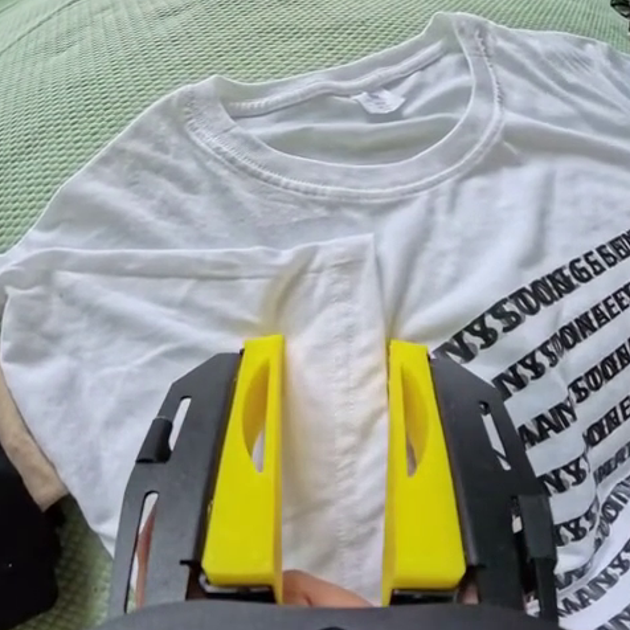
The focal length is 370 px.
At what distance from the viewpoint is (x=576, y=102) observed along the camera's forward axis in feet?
0.860

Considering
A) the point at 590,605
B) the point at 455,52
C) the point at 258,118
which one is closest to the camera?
the point at 590,605

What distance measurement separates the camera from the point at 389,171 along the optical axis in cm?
23.3

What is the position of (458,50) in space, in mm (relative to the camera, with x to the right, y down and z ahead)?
(124, -246, 280)

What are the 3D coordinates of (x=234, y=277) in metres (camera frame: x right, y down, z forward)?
(-0.045, -0.022, 0.208)

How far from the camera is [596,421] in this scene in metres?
0.176

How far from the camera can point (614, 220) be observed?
0.222 metres

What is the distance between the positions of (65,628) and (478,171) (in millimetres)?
405

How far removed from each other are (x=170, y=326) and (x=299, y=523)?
0.124m

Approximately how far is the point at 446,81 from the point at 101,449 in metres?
0.353

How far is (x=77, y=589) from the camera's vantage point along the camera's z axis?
0.151 metres

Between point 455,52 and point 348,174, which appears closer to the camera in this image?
point 348,174

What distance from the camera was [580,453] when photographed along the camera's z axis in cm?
16.3

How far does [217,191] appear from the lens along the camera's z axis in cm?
22.4

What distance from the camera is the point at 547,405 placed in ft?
0.570

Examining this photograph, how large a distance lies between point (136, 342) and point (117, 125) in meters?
0.189

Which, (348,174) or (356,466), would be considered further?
(348,174)

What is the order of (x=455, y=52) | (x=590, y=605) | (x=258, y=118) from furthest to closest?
(x=455, y=52), (x=258, y=118), (x=590, y=605)

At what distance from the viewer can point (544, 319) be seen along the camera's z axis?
19.2 cm

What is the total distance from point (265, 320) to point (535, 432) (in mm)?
158

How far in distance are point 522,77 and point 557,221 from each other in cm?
16.0

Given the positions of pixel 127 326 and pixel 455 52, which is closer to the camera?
pixel 127 326

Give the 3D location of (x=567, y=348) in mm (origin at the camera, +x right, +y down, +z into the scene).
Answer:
(148, 16, 186)
